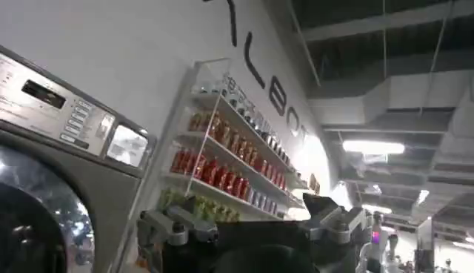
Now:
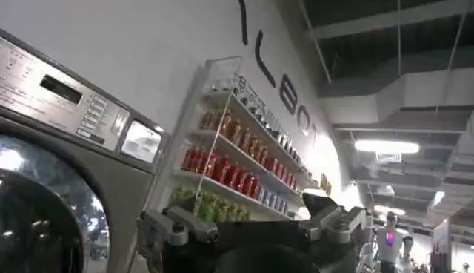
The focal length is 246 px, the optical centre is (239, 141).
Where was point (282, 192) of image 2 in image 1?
[271, 193]
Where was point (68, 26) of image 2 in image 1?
[52, 26]
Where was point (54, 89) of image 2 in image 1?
[36, 94]
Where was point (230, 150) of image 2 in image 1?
[219, 151]
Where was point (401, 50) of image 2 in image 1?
[386, 54]
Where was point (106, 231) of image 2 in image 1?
[91, 235]
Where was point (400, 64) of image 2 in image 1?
[385, 67]
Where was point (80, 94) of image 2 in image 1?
[63, 99]
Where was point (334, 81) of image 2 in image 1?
[322, 82]
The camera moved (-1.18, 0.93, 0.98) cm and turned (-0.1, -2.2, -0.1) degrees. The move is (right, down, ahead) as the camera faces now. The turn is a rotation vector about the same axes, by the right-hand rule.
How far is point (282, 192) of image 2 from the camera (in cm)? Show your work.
In image 1: (271, 193)
Lens distortion: small
Without the rotation = (271, 193) rotated by (0.1, 2.2, 0.1) degrees = (281, 193)
Disparity in x = 281 - 282 = -1 px, too small to triangulate
Estimated depth ~ 307.6 cm
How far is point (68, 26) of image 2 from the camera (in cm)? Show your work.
In image 1: (52, 26)
Lens distortion: small
Without the rotation = (52, 26) rotated by (0.1, 2.2, 0.1) degrees = (67, 28)
Disparity in y = 28 - 26 = 2 px, too small to triangulate
Estimated depth ~ 130.5 cm
